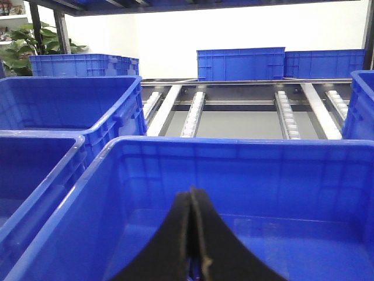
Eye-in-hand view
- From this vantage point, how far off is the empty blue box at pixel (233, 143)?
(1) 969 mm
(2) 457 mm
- (2) 457 mm
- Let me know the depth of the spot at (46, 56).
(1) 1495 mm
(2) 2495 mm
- (1) 1495 mm
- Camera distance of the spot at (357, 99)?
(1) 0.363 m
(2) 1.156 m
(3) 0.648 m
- (3) 0.648 m
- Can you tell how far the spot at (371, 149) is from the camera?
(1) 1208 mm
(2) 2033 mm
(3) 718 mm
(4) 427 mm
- (4) 427 mm
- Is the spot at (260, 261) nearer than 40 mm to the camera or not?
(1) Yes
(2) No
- (2) No
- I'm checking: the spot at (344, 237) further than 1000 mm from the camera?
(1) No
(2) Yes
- (1) No
